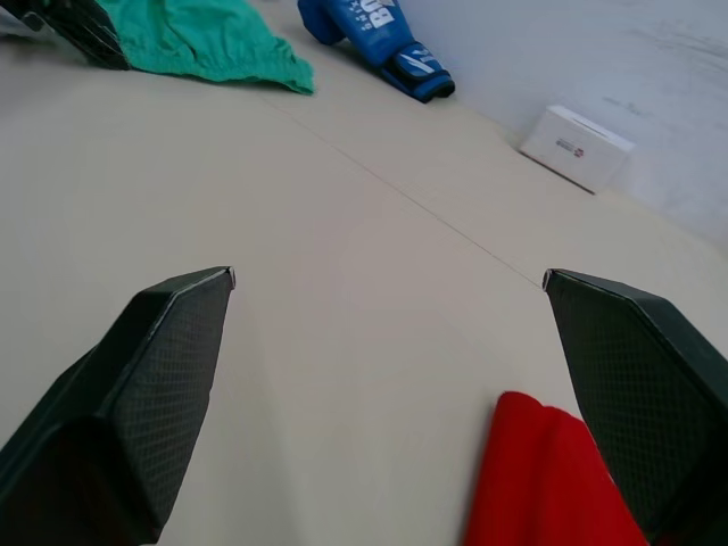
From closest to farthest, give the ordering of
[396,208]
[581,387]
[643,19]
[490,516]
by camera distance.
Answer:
1. [581,387]
2. [490,516]
3. [396,208]
4. [643,19]

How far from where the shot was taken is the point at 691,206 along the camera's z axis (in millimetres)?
587

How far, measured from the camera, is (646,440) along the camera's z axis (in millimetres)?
66

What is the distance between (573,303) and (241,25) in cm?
48.0

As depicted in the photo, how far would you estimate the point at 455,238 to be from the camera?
1.149 feet

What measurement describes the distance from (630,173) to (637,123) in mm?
67

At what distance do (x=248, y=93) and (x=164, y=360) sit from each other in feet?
1.42

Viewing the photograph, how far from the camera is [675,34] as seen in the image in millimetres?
545

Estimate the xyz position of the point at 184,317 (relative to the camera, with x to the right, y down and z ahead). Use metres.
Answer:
(-0.030, 0.008, 0.075)

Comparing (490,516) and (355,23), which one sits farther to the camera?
(355,23)

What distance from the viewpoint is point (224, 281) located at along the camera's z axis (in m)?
0.10

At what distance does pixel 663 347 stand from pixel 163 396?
0.242 feet

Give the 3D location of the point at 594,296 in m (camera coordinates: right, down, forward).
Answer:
(0.042, 0.005, 0.082)

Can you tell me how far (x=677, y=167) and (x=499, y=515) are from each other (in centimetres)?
59.4

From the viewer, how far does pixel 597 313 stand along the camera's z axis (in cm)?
8.1

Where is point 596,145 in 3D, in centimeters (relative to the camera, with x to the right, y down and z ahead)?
(29.3, -15.7, 56.2)

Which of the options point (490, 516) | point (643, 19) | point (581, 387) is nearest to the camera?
point (581, 387)

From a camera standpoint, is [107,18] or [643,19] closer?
[107,18]

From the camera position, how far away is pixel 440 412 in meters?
0.21

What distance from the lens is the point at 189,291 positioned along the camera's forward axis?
7.8cm

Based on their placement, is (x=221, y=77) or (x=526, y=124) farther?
(x=526, y=124)

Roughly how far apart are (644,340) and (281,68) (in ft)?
1.58

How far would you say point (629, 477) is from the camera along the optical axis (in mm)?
70
